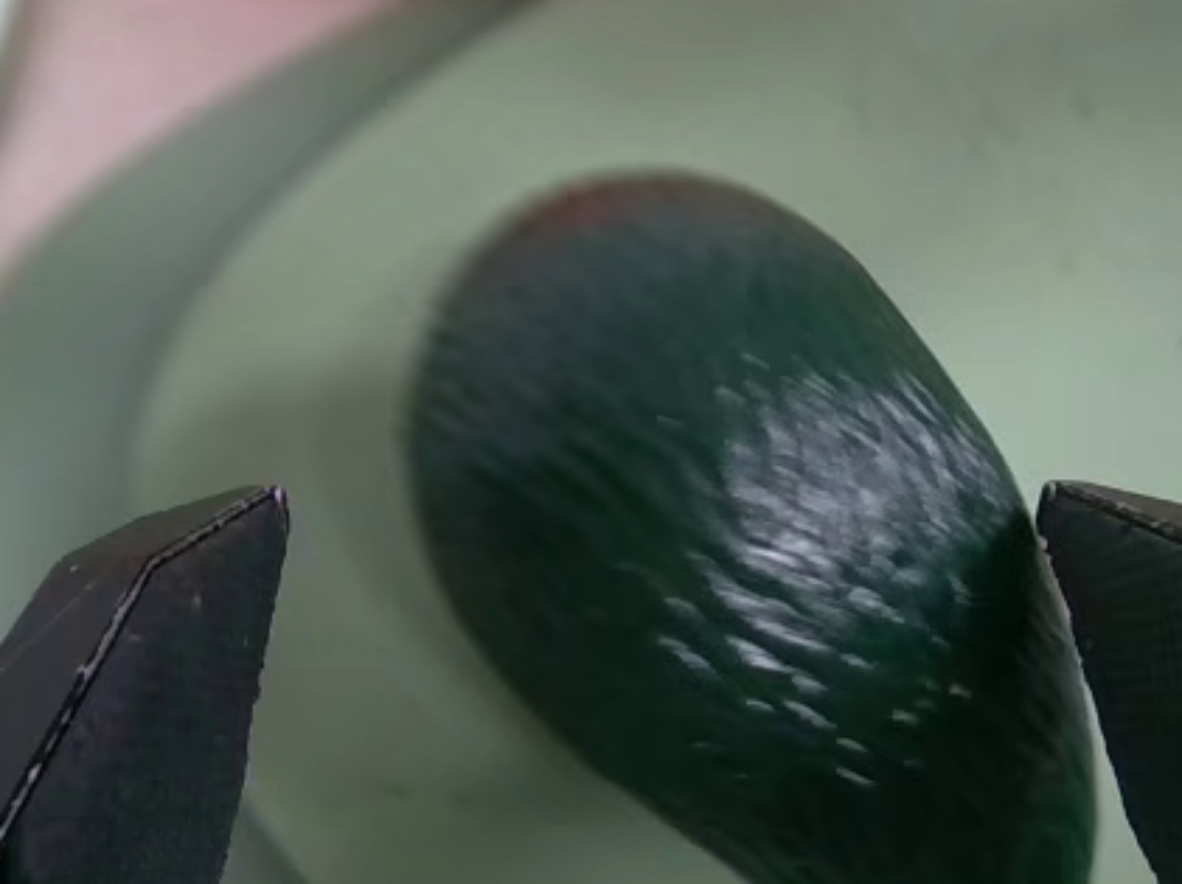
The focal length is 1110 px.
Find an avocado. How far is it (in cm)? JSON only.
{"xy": [751, 590], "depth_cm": 9.2}
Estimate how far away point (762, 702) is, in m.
0.090
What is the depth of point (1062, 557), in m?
0.098
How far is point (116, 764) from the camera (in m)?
0.067
